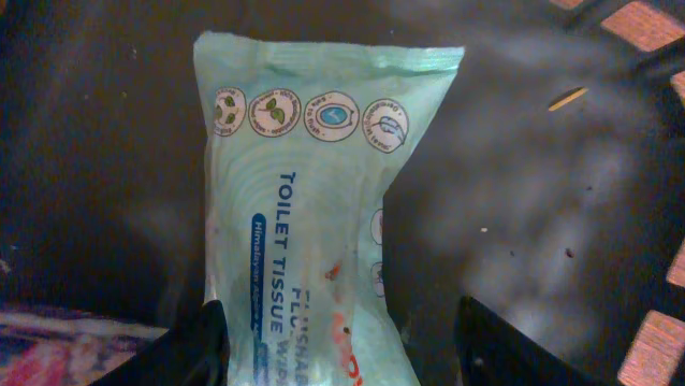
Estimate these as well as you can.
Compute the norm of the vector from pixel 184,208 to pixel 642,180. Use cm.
17 centimeters

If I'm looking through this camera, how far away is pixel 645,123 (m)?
0.12 meters

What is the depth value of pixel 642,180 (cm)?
13 centimeters

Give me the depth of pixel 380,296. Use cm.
11 centimeters

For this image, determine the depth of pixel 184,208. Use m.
0.13 meters

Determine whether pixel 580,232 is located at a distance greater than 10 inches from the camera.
No

